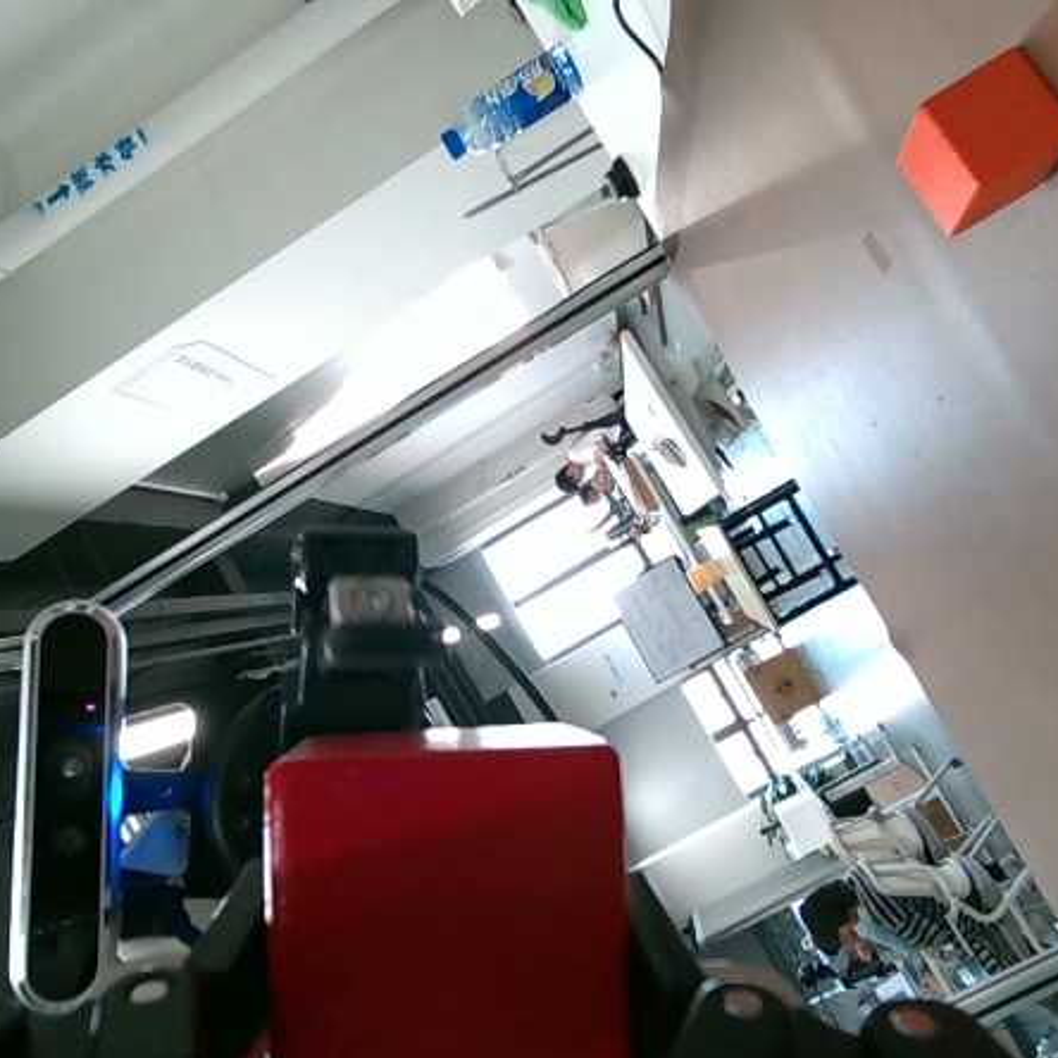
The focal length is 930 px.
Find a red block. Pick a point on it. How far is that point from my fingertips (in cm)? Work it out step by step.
Where the fingertips would meet: pixel (460, 911), depth ~ 16.4 cm
Red block: pixel (994, 132), depth ~ 41.1 cm
Forward = object depth - fingertip depth = 41.1 - 16.4 = 24.7 cm
Right of the fingertips ~ 22.4 cm
Down from the fingertips ~ -25.9 cm
Total distance = sqrt(forward**2 + right**2 + down**2) = sqrt(24.7**2 + 22.4**2 + (-25.9)**2) = 42.2 cm
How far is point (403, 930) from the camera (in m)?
0.127
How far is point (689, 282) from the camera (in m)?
1.266
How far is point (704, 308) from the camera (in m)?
1.276
